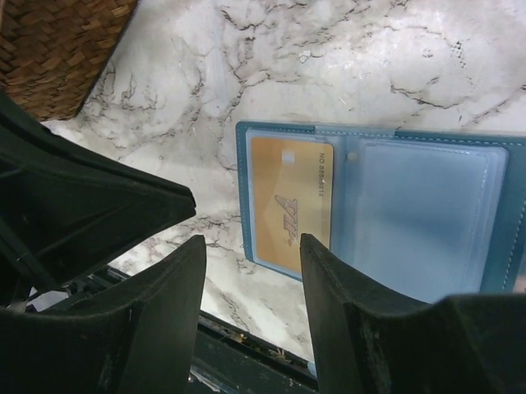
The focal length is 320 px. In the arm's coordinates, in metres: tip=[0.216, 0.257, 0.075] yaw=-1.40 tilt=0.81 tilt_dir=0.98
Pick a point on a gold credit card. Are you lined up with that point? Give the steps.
Gold credit card: at (291, 170)
Going straight down, the gripper lands at: (308, 207)
Offset right in the image ≈ -0.012 m
Offset up in the image ≈ 0.021 m
Image right, in the arm's axes = (cos(yaw), sin(yaw)) = (cos(-1.40), sin(-1.40)) = (0.170, -0.985)
Image up, in the arm's axes = (-sin(yaw), cos(yaw)) = (0.985, 0.170)
Move = offset right · image right + offset up · image up = -0.012 · (0.170, -0.985) + 0.021 · (0.985, 0.170) = (0.019, 0.015) m
Goal = tip + move = (0.216, 0.257) + (0.019, 0.015) = (0.235, 0.272) m
Length of the move = √(0.019² + 0.015²) = 0.024 m
Lined up (within 0.02 m)? 0.024 ≥ 0.02, so no
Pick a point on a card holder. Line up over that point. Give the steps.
Card holder: at (426, 215)
Going straight down, the gripper lands at: (308, 207)
Offset right in the image ≈ 0.062 m
Offset up in the image ≈ 0.010 m, ignoring height (the point only appears below the landing spot because of the viewpoint)
Image right, in the arm's axes = (cos(yaw), sin(yaw)) = (cos(-1.40), sin(-1.40)) = (0.170, -0.985)
Image up, in the arm's axes = (-sin(yaw), cos(yaw)) = (0.985, 0.170)
Move = offset right · image right + offset up · image up = 0.062 · (0.170, -0.985) + 0.010 · (0.985, 0.170) = (0.020, -0.059) m
Goal = tip + move = (0.216, 0.257) + (0.020, -0.059) = (0.236, 0.198) m
Length of the move = √(0.020² + (-0.059)²) = 0.062 m
Already lined up (within 0.02 m)? 0.062 ≥ 0.02, so no
